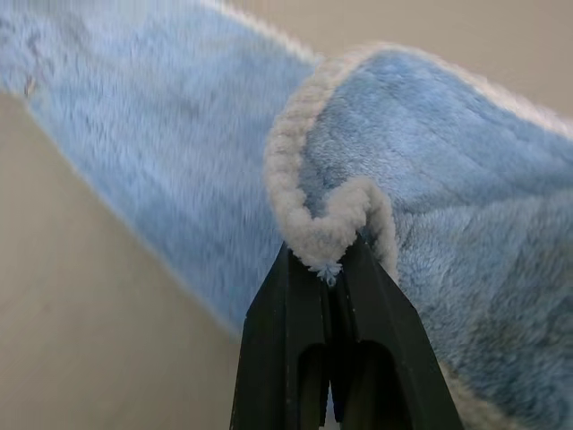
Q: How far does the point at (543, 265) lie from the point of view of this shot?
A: That's 0.084 m.
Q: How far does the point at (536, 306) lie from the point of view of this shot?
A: That's 0.080 m.
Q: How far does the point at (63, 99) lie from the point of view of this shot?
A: That's 0.134 m.
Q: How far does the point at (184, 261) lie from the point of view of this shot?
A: That's 0.105 m.
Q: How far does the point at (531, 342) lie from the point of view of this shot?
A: That's 0.077 m.
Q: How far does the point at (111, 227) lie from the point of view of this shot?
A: That's 0.118 m.
